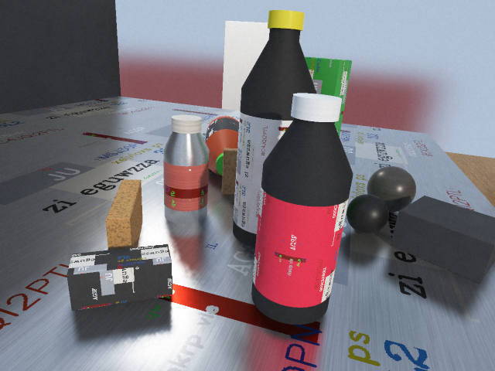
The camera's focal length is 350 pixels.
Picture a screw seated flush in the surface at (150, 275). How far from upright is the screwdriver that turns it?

90 degrees

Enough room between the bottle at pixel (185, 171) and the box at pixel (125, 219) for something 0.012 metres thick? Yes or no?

yes

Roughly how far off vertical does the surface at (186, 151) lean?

27 degrees

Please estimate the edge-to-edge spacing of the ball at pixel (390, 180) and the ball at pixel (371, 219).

0.031 metres

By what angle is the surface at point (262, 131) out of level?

90 degrees

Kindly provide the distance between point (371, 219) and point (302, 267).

0.157 metres

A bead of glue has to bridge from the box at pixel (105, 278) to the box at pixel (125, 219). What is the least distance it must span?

0.014 metres

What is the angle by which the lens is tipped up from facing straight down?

69 degrees

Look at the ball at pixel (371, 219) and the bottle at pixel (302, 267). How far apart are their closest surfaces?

0.099 metres

